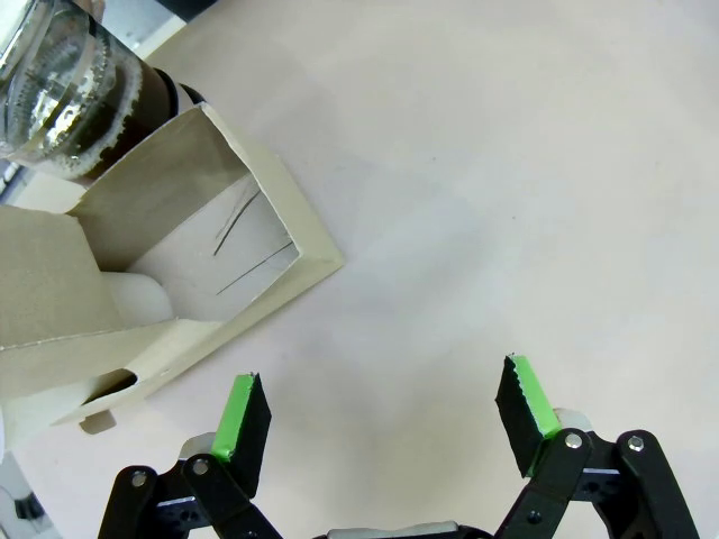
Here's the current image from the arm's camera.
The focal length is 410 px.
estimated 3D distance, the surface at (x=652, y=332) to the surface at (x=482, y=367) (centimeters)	12
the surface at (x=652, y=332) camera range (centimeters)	21
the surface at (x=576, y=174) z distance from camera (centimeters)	22
